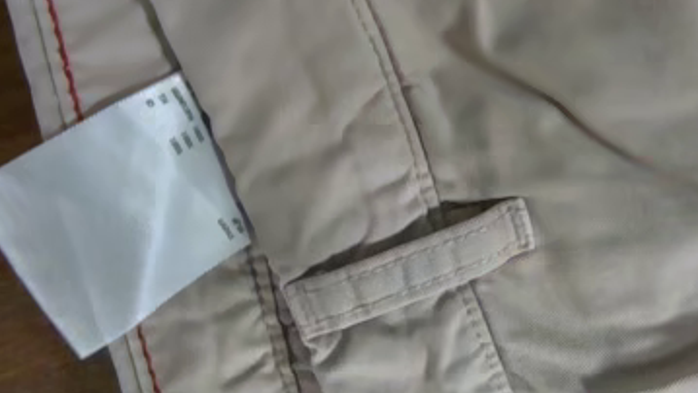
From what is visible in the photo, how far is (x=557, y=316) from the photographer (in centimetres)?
15.6

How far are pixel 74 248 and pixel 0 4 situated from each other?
5.3 cm

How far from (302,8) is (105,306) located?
76mm

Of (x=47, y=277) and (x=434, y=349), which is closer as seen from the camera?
(x=47, y=277)

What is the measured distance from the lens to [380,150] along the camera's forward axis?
14.9cm

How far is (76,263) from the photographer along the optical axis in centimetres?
13.0

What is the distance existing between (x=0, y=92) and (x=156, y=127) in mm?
32

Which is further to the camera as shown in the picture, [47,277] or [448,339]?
[448,339]

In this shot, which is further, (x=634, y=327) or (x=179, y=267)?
(x=634, y=327)

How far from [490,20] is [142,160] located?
8.6 centimetres

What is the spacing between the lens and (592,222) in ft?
0.513

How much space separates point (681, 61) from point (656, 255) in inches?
2.02

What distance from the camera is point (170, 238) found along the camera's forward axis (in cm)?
13.7

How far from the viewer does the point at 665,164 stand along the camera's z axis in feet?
0.521

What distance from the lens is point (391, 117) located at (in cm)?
14.9

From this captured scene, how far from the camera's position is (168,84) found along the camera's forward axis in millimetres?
140

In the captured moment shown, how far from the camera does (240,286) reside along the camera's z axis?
14.5cm

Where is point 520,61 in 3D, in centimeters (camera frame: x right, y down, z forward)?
(4.2, -3.3, 15.3)

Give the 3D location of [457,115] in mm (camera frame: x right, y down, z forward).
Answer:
(26, -19, 151)

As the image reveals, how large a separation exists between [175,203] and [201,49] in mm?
34

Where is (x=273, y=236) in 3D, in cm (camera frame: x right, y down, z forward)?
(-1.7, 0.9, 14.6)
